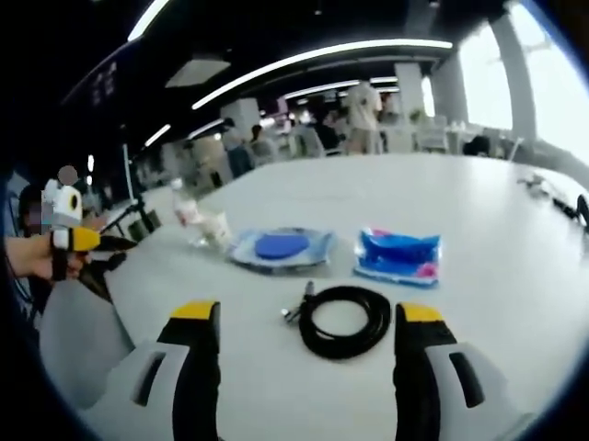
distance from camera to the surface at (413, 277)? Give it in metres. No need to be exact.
roughly 0.23 metres

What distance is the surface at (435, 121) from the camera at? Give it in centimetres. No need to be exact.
roughly 223 centimetres

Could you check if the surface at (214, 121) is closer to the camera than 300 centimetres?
no

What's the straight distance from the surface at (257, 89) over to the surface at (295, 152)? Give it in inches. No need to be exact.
roughly 97 inches

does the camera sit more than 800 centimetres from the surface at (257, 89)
no

